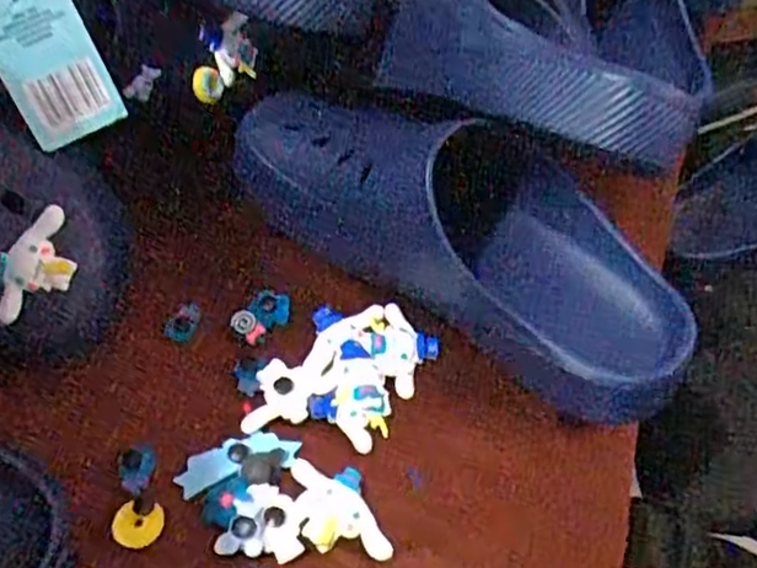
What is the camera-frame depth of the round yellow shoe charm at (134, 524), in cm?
37.2
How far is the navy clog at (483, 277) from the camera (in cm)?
46.0
